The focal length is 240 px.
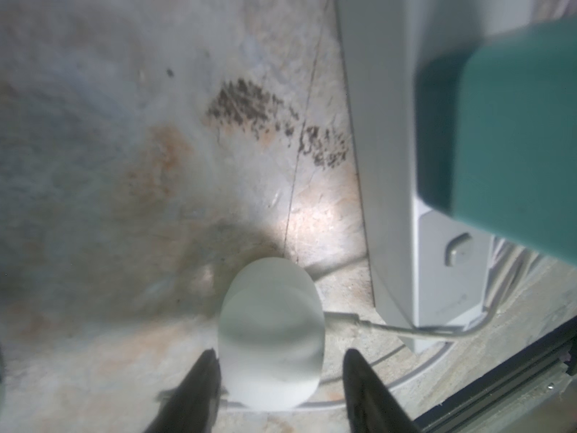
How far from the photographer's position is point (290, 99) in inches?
3.45

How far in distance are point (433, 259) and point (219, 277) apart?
0.089 metres

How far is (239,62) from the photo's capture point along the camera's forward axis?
0.078 metres

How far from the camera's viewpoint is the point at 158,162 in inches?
3.16

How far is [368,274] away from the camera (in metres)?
0.135

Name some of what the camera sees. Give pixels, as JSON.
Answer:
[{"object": "thin white cable", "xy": [410, 330]}]

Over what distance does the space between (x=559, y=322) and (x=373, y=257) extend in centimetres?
28.5

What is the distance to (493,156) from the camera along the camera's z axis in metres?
0.056

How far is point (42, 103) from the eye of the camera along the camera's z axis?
6.5 cm

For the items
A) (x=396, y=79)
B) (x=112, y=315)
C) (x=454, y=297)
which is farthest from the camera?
(x=454, y=297)

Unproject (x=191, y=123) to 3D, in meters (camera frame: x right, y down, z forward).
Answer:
(-0.032, -0.029, 0.080)

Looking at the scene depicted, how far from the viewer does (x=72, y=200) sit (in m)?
0.076

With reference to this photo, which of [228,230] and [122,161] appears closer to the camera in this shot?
[122,161]

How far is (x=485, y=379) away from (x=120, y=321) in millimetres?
333

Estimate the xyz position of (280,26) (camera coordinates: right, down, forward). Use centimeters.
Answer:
(-0.3, -5.7, 7.9)

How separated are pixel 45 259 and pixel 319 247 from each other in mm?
105

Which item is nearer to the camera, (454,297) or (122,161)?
(122,161)

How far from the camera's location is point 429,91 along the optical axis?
67 mm
